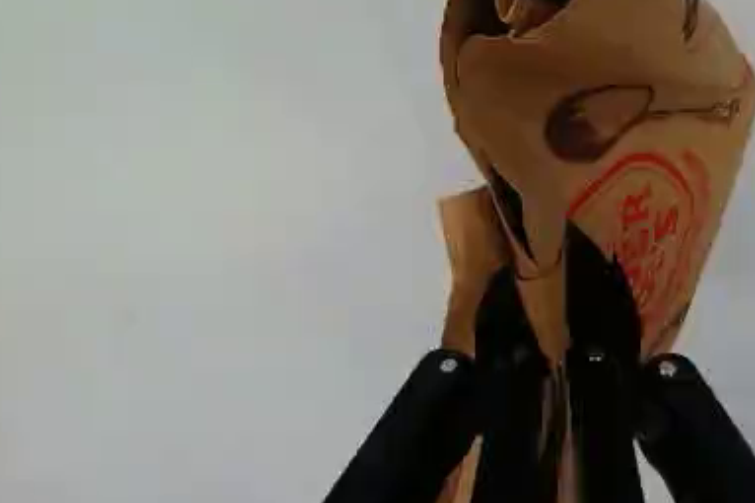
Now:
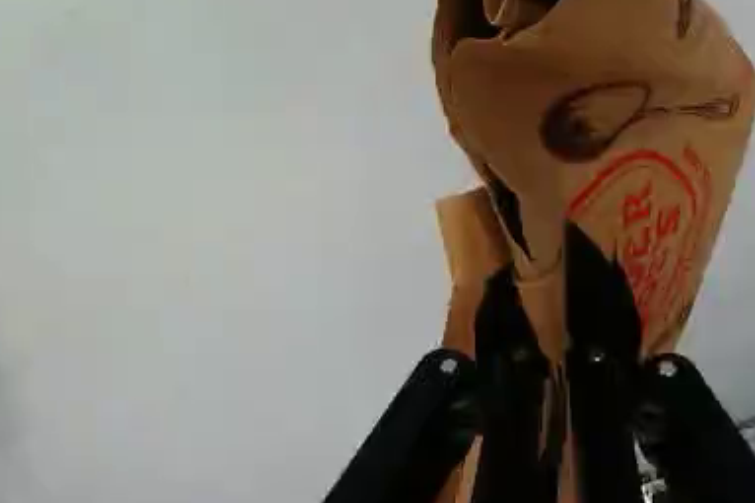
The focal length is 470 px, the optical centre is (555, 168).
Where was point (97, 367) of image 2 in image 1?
[30, 398]
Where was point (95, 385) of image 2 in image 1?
[27, 417]
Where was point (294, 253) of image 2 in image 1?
[268, 302]
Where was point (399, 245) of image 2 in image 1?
[399, 310]
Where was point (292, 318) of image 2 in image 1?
[260, 378]
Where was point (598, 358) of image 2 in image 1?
on the gripper
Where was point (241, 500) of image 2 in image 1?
out of view
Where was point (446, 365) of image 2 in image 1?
on the gripper
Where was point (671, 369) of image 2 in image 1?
on the gripper
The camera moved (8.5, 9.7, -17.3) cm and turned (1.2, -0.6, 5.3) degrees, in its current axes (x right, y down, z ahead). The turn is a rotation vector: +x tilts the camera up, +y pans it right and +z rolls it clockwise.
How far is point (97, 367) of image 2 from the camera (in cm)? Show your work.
Same point in image 1: (30, 398)
Lens distortion: too large to triangulate
Depth by eye ~ 102.6 cm
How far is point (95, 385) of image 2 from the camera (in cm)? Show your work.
Same point in image 1: (27, 417)
Lens distortion: too large to triangulate
Depth by eye ~ 103.8 cm
